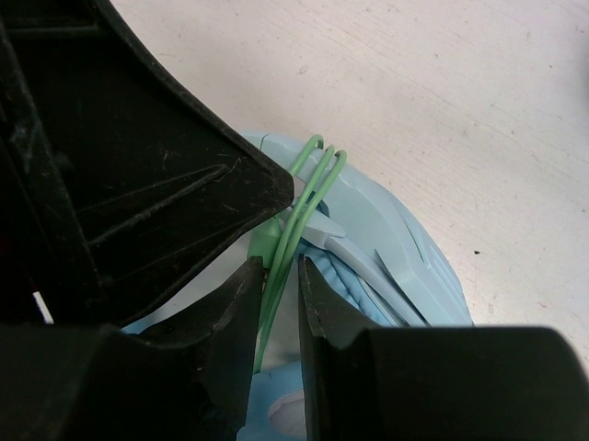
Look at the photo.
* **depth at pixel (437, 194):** 234 mm
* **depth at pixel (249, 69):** 245 mm
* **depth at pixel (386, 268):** 143 mm
